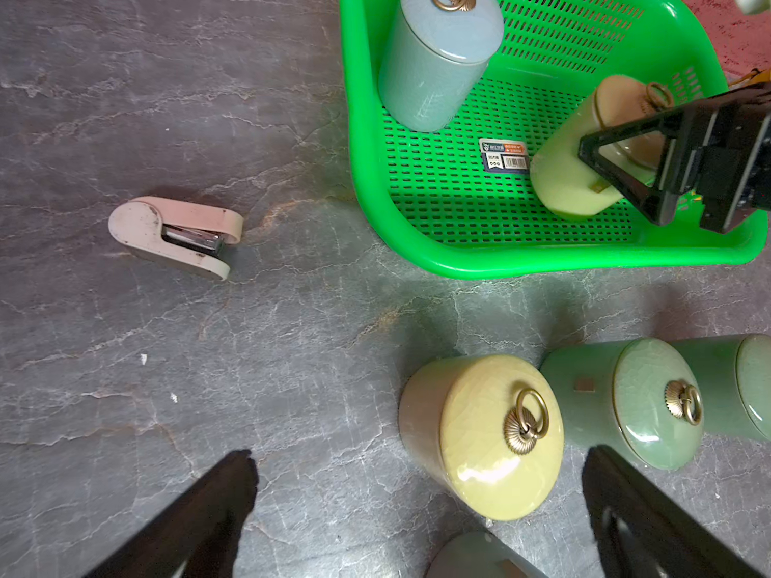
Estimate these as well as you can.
If a pointer moved straight across the picture from left to right, would it pass the stapler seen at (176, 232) before the pale blue canister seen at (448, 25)?
(1) yes
(2) no
Answer: (1) yes
Does nudging the stapler toward the right edge of the picture mean closing in on the pale blue canister sideways?
(1) no
(2) yes
Answer: (2) yes
